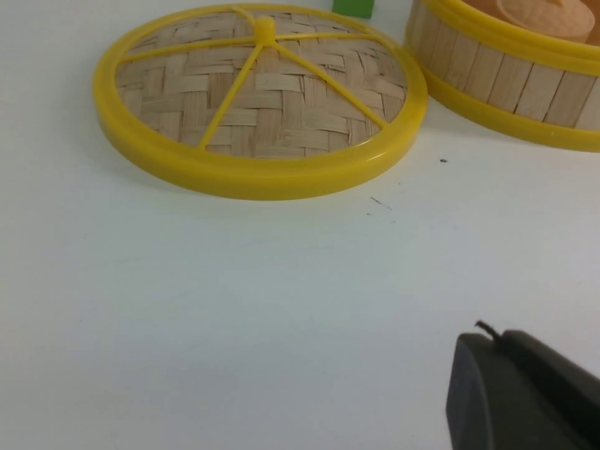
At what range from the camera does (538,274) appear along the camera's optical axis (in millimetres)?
292

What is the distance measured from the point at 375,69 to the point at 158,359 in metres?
0.245

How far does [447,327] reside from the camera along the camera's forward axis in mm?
263

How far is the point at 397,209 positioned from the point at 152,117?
15.4cm

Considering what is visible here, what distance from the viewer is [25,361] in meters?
0.231

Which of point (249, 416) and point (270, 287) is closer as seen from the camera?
point (249, 416)

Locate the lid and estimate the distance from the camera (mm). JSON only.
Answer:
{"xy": [260, 99], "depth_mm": 341}

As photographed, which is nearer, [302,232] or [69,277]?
[69,277]

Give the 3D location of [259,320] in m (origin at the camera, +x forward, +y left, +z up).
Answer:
(0.257, 0.018, -0.044)

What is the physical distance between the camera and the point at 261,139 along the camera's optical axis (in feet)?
1.064

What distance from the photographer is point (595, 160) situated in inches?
14.52

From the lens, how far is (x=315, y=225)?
1.003 ft

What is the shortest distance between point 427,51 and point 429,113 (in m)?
0.046

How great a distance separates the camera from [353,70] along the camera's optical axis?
373 millimetres

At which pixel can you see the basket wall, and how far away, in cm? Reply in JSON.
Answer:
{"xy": [531, 87], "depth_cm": 36.1}

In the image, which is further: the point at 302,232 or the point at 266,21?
the point at 266,21

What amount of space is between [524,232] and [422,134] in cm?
9.8

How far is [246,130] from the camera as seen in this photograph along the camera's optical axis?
32.7 cm

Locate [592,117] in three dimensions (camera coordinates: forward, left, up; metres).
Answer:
(0.361, -0.180, 0.066)
